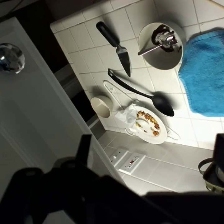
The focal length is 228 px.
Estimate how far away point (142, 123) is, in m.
1.029
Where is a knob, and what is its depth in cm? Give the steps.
Pixel: (8, 58)
Opposite edges: (6, 71), (10, 43)
Size in the image = sqrt((10 - 6)**2 + (71 - 43)**2) = 28 px
Physical size ~ 2.9 cm
Depth = focal length * physical size / size in the image = 228 * 2.9 / 28 = 23.6 cm
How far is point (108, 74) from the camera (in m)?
0.971
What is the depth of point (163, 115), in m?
0.946
